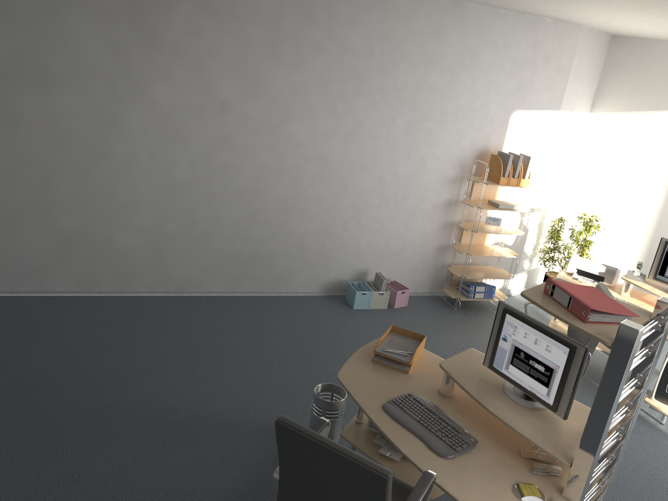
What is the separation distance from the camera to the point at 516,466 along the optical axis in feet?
8.67

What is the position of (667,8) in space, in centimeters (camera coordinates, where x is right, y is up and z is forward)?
(229, 167, 398)

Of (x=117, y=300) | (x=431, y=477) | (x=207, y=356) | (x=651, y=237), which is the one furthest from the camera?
(x=651, y=237)

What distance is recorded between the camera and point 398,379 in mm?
3204

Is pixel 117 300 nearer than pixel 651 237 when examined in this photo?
Yes

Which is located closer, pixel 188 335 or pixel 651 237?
pixel 188 335

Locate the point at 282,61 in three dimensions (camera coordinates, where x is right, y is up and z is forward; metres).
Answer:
(-0.45, 1.65, 5.06)

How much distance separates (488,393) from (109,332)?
124 inches

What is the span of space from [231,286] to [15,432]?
251 centimetres

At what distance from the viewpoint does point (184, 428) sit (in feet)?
12.1

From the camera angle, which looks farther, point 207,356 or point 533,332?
point 207,356

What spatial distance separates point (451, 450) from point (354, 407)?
1589mm

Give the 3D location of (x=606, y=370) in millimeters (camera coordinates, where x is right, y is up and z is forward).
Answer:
(1077, -476, 2287)

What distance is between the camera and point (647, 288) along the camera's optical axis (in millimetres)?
4876

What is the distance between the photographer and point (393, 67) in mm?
5383

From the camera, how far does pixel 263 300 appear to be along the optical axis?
223 inches

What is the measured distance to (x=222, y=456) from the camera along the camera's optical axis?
3.50 meters

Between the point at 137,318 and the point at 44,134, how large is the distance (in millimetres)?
1684

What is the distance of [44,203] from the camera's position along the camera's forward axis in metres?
4.86

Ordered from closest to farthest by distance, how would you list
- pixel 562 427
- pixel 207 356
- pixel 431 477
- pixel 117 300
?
pixel 431 477
pixel 562 427
pixel 207 356
pixel 117 300

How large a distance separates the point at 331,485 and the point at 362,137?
12.8ft

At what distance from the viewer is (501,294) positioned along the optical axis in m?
6.38

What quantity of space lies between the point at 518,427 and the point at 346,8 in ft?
12.7
